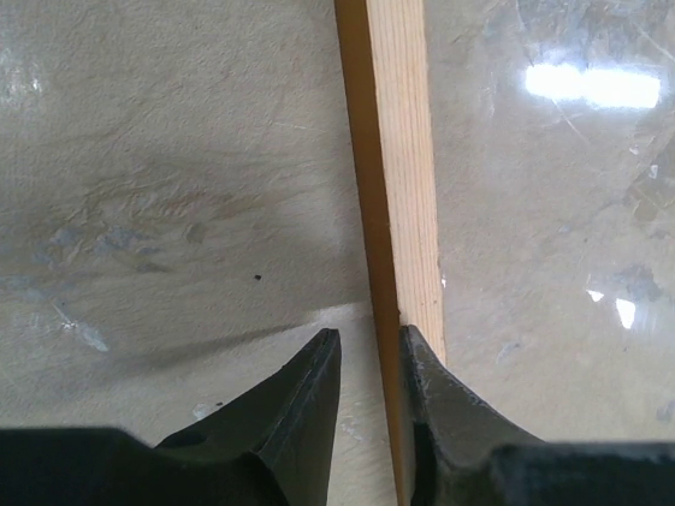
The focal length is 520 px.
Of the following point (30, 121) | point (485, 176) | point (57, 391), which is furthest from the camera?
point (485, 176)

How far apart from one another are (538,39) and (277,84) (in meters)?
0.084

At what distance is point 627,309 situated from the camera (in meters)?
0.215

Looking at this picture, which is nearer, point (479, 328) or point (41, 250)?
point (41, 250)

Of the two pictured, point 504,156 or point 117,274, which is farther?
point 504,156

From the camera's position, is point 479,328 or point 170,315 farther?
point 479,328

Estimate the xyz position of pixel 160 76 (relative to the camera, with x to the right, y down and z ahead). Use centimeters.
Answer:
(-4.0, -4.1, 12.4)

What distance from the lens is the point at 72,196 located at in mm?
127

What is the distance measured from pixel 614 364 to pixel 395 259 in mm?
143

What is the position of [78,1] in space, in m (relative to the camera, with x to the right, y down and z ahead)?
(-0.054, -0.053, 0.114)

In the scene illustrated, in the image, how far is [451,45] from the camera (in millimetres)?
146

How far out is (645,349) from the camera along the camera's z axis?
0.757ft

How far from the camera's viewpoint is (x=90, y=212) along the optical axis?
12.9cm

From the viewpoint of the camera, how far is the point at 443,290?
0.174 m

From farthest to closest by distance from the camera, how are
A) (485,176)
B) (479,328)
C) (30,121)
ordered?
(479,328) > (485,176) > (30,121)

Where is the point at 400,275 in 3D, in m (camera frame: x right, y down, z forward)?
(0.019, 0.007, 0.153)

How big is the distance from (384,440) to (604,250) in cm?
11.5

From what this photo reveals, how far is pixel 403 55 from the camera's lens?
0.133m

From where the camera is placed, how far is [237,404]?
91 millimetres

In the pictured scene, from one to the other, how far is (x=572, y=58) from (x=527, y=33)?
0.021 metres

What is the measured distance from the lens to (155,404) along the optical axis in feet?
0.498

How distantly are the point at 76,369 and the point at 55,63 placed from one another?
0.246 ft
